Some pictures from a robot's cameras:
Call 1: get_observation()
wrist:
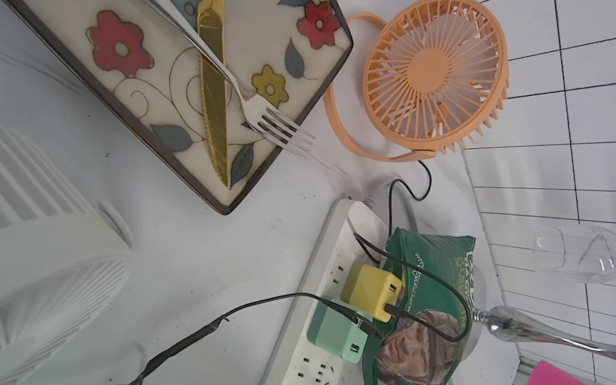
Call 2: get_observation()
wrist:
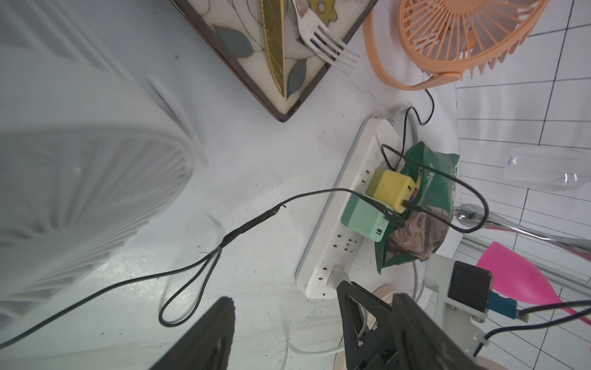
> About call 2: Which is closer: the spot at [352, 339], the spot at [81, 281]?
the spot at [81, 281]
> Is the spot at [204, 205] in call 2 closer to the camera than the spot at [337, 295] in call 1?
yes
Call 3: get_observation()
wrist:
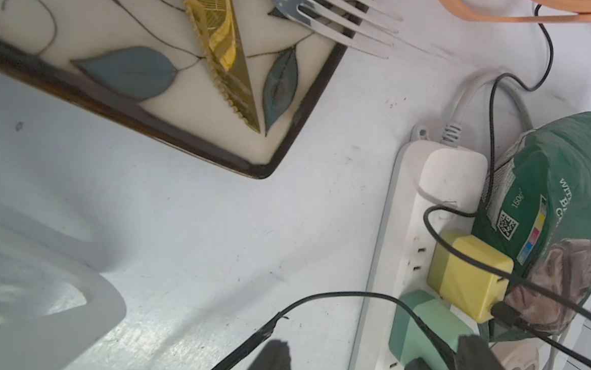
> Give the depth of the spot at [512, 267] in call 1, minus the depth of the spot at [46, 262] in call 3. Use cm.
52.9 centimetres
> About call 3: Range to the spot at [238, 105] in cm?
approx. 14.7 centimetres
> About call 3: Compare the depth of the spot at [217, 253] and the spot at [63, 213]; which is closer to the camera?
the spot at [63, 213]
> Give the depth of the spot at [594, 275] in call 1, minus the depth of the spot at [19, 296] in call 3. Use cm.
29.7 centimetres
